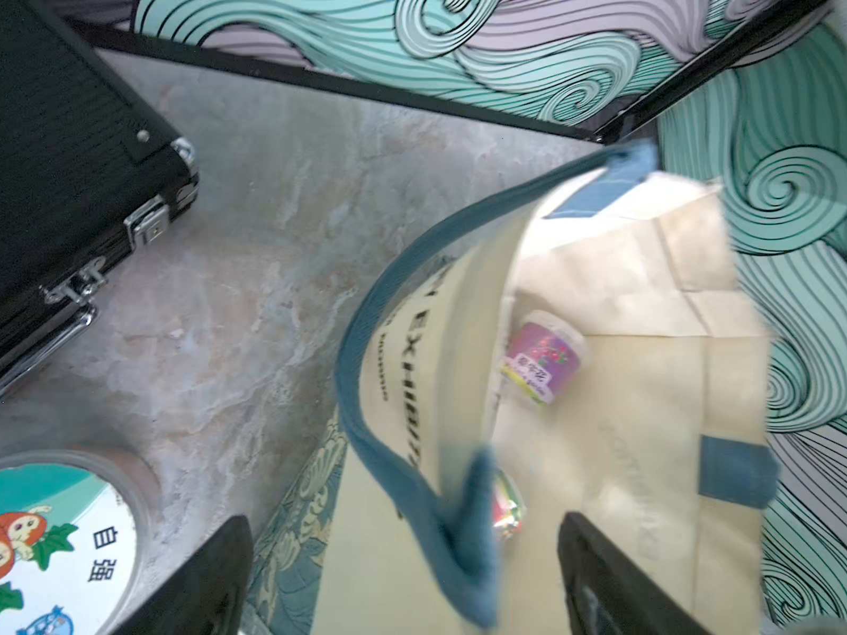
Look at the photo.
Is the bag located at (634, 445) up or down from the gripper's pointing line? Down
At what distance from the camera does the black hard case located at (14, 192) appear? About 7.0 in
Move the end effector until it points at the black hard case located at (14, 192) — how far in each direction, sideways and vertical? 7.7 in left and 2.5 in up
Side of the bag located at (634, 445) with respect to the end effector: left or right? Right
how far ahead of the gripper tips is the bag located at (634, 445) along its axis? About 5.7 in
